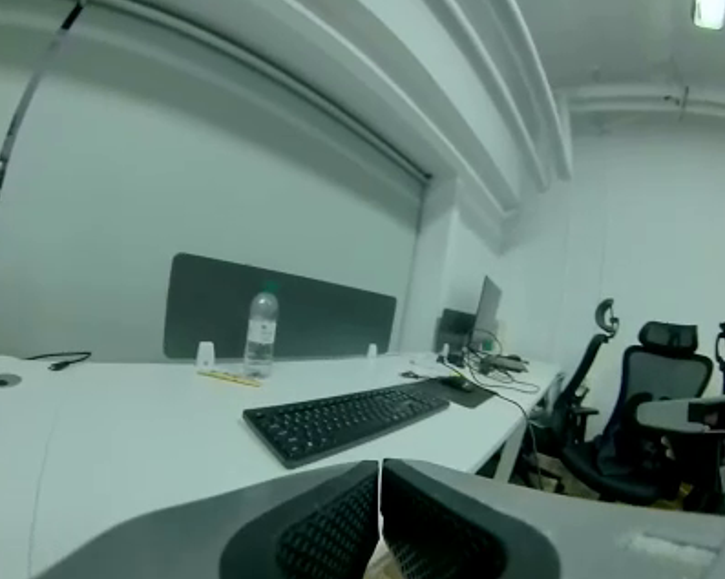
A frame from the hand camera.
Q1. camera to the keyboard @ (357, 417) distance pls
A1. 43.6 cm.

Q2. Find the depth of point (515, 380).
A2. 99.7 cm.

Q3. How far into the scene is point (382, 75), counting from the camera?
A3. 102.6 cm.

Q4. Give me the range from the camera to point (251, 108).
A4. 88.0 cm.

